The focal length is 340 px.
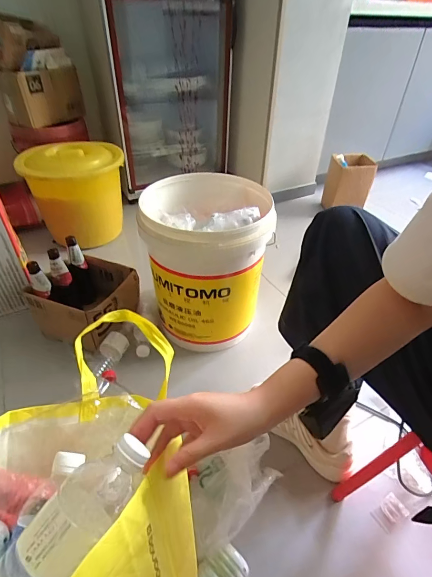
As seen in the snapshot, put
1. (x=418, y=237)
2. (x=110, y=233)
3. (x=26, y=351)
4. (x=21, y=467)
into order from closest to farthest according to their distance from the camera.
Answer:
1. (x=418, y=237)
2. (x=21, y=467)
3. (x=26, y=351)
4. (x=110, y=233)

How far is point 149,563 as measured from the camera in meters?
0.296

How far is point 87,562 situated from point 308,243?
50.3cm

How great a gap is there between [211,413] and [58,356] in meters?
0.696

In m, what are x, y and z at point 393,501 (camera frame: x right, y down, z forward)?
(0.325, 0.389, 0.614)

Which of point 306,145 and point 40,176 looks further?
point 306,145

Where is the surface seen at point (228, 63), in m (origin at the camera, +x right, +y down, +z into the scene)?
(0.044, -0.821, 1.225)

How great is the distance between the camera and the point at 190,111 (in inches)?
48.67

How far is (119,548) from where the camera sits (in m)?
0.265

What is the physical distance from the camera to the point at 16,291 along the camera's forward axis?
923 mm

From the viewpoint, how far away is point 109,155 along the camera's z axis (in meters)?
1.087

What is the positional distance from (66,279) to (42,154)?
0.455 m

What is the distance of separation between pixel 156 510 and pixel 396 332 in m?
0.319

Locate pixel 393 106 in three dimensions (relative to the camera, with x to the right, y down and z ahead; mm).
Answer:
(774, -793, 1466)

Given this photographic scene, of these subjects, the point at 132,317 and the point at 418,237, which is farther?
the point at 132,317

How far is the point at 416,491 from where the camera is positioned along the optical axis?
0.629 meters

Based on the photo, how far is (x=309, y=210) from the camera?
1461 mm

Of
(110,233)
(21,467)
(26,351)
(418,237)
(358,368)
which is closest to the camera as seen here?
(418,237)

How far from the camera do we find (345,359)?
360 mm

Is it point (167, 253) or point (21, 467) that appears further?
point (167, 253)

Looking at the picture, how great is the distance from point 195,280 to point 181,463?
446mm

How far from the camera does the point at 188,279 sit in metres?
0.724

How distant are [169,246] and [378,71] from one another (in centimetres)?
124.0
